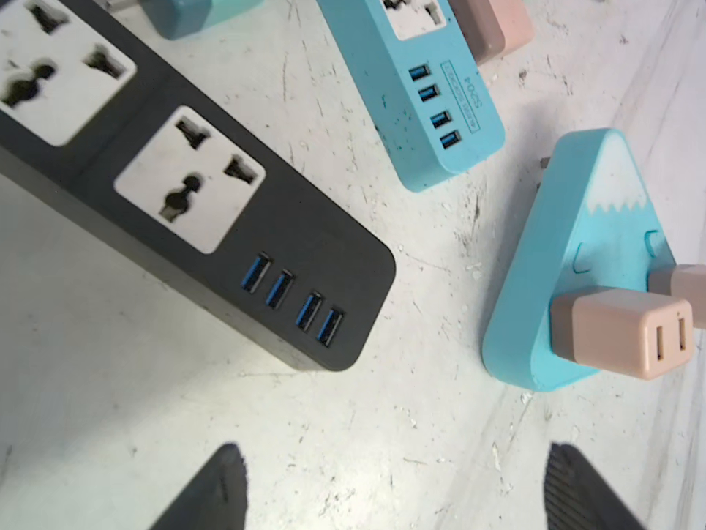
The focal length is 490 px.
Seen from the camera, which direction should I sweep my arm to get from the pink plug over to the black strip located at <124, 156>: right or left? Left.
Treating the image as a 2D array with row 0 at the bottom, is the blue strip located at <381, 11> in a higher-numbered row than the pink plug? Yes.
Does `assert z(the black strip located at <124, 156>) <= z(the blue strip located at <381, 11>)` pass, with z the distance along the camera's optical axis? Yes.
Would the black strip located at <124, 156> need a longer hook than the teal triangle to pull it in to the camera? No.
Pushing the black strip located at <124, 156> away from the pink plug: right or left, camera view? Left.
Coming at the teal triangle from the same side as the blue strip located at <381, 11>: is that the right or left in the camera image? Left.
